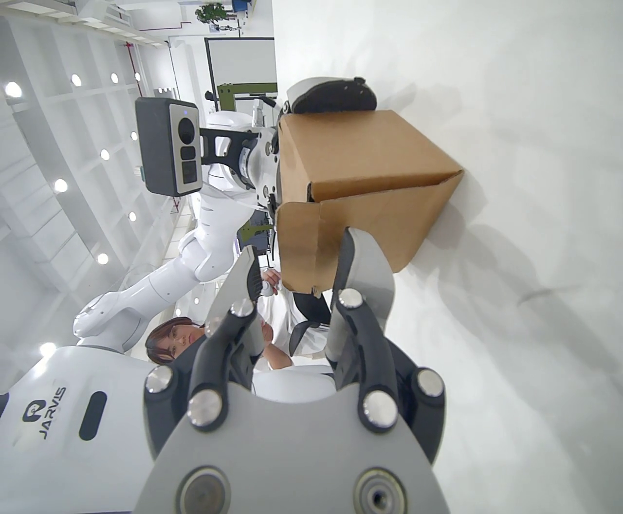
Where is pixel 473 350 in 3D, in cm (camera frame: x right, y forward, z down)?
(9.2, 12.3, 6.0)

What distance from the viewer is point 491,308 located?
0.11m

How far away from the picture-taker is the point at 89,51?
3803 millimetres

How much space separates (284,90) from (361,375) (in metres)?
0.54

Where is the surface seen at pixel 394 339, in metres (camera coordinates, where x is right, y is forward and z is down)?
(0.081, 0.213, 0.091)

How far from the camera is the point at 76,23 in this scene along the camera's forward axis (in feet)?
10.55

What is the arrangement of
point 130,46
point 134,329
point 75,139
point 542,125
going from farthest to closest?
point 130,46 → point 75,139 → point 134,329 → point 542,125

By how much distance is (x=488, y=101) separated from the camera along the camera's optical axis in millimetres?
94

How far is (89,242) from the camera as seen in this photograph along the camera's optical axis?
4.33 metres

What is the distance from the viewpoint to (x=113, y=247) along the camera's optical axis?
178.33 inches

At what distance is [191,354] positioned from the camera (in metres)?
0.07

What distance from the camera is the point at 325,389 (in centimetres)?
49.6

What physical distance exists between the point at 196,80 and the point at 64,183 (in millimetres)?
3435

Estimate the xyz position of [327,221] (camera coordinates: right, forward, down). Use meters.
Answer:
(0.010, 0.115, -0.010)

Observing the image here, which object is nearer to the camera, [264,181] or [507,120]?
[507,120]

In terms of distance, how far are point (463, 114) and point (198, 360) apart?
15.0 cm

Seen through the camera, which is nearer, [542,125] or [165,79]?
[542,125]

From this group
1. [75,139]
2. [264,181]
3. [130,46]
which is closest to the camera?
[264,181]

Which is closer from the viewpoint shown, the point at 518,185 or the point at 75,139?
the point at 518,185

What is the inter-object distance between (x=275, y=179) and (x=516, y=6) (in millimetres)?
168

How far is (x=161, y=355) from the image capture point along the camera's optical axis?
90.0 centimetres

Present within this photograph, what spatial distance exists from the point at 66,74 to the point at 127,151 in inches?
70.51

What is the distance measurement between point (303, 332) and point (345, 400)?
73.5 centimetres
